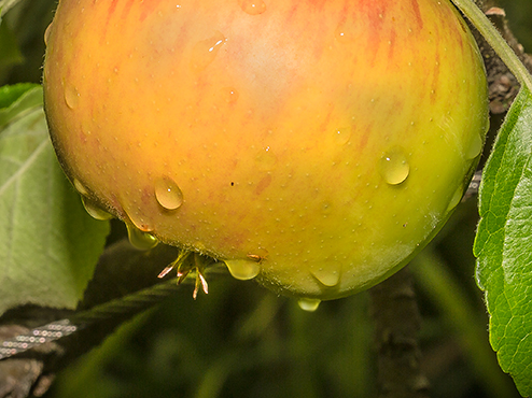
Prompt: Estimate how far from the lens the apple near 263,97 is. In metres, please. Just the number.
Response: 0.153

